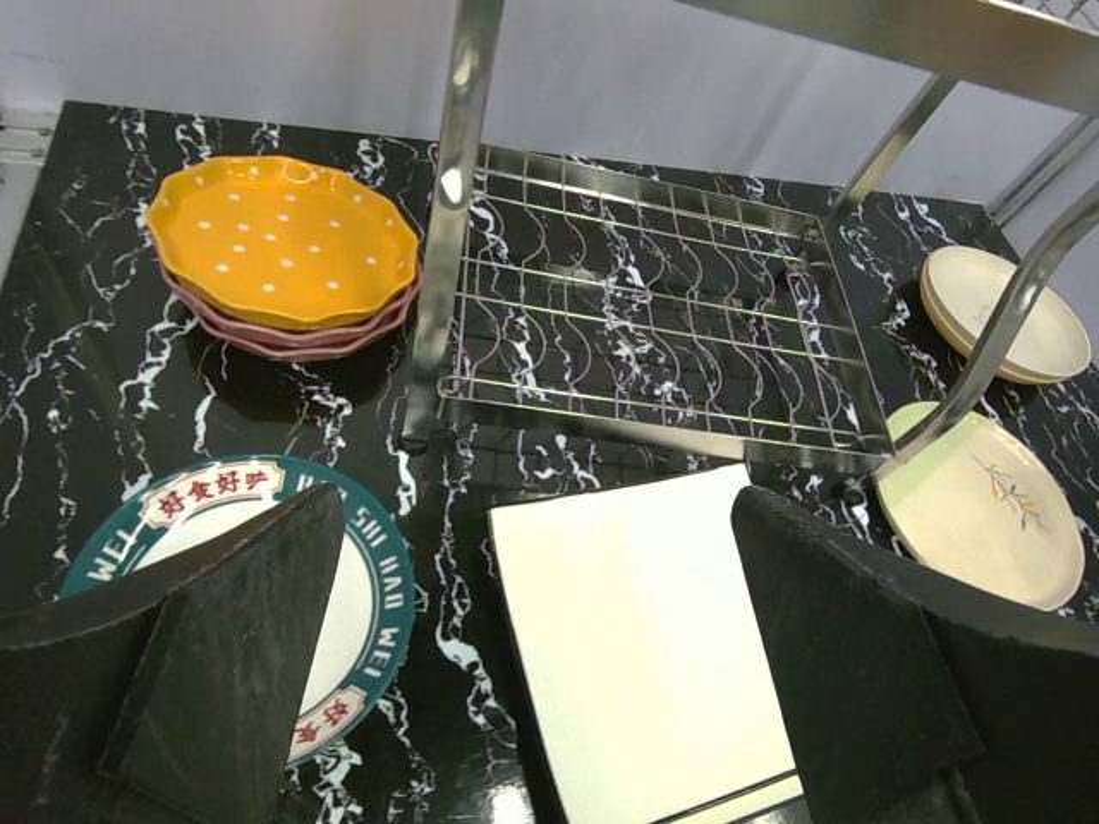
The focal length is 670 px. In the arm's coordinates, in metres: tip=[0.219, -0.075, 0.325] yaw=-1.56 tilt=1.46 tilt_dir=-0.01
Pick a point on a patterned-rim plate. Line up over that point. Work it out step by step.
Patterned-rim plate: at (370, 575)
Spot straight below the gripper: (420, 733)
Error right in the picture ≈ -0.045 m
Error up in the picture ≈ 0.092 m
Picture right, in the arm's axes = (cos(yaw), sin(yaw)) = (cos(-1.56), sin(-1.56)) = (0.011, -1.000)
Picture up, in the arm's axes = (-sin(yaw), cos(yaw)) = (1.000, 0.011)
Move = error right × picture right + error up × picture up = -0.045 × (0.011, -1.000) + 0.092 × (1.000, 0.011) = (0.092, 0.046) m
New position = tip + move = (0.219, -0.075) + (0.092, 0.046) = (0.311, -0.029) m
Length of the move = √(0.092² + 0.046²) = 0.103 m
Lined up to begin with (within 0.02 m)? 0.103 ≥ 0.02, so no
